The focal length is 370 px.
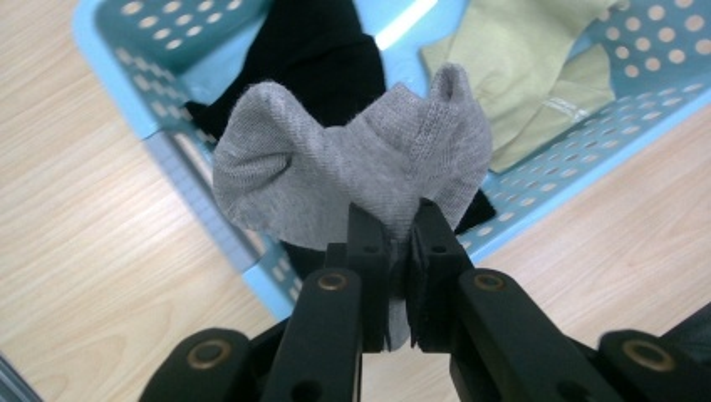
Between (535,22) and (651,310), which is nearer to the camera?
(535,22)

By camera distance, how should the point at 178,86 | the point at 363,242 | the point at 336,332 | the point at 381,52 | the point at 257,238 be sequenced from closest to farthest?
the point at 336,332
the point at 363,242
the point at 257,238
the point at 178,86
the point at 381,52

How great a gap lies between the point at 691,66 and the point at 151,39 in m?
0.329

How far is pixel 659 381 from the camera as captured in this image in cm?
4.8

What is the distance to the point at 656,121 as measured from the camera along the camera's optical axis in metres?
0.205

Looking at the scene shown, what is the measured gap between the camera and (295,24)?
23.2 cm

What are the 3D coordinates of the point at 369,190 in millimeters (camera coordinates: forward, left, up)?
(99, -4, 3)

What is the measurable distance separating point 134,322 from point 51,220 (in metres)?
0.090

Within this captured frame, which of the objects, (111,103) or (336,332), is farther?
(111,103)

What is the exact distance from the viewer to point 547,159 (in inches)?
9.62

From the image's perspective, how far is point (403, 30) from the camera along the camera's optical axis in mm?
258

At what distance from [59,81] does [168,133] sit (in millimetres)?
129

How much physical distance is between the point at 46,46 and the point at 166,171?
154 millimetres

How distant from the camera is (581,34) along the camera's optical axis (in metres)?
0.268

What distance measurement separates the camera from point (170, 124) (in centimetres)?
18.5

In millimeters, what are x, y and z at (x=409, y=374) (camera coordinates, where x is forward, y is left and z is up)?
(287, -43, -137)

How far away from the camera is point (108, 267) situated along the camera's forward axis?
0.254m

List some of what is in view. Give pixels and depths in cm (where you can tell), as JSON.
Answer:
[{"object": "grey sock", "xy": [352, 171]}, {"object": "light blue basket", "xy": [545, 188], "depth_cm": 21.2}]
